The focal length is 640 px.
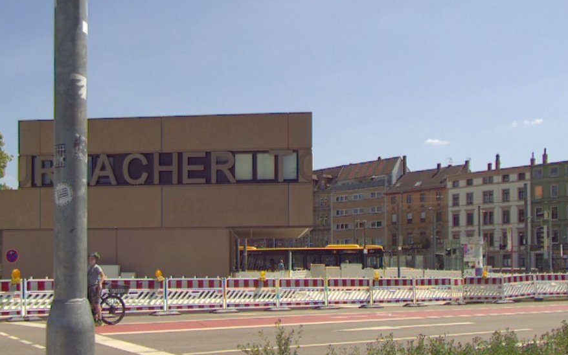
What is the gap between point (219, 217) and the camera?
27135mm

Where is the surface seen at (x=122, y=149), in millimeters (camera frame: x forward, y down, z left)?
(27602, -1189, 7078)

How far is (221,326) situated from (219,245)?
13404 mm

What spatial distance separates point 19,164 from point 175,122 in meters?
7.19

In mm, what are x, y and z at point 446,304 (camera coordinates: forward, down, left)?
(21959, 4117, -5375)

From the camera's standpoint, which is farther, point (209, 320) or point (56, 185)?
point (209, 320)

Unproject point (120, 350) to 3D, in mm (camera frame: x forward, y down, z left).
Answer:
(9715, 2627, 2596)

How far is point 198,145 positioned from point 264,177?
10.3ft

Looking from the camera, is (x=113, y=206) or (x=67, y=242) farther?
(x=113, y=206)

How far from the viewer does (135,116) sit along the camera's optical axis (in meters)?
27.5

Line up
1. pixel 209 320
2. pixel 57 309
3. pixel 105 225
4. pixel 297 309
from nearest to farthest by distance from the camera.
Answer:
pixel 57 309, pixel 209 320, pixel 297 309, pixel 105 225

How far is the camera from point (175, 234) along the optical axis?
26976mm

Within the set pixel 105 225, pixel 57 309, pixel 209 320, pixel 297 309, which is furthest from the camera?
pixel 105 225

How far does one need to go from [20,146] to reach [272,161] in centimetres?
1113

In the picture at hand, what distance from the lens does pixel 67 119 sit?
2.00 meters

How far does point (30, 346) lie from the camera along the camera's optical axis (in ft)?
32.1

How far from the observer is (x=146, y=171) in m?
27.5

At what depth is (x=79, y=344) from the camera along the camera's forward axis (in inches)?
399

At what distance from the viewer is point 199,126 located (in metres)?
27.5

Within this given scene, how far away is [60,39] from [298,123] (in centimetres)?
2573

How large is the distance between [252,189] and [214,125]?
10.3 ft

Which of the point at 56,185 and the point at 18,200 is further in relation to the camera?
the point at 18,200

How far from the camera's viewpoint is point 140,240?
26.9m
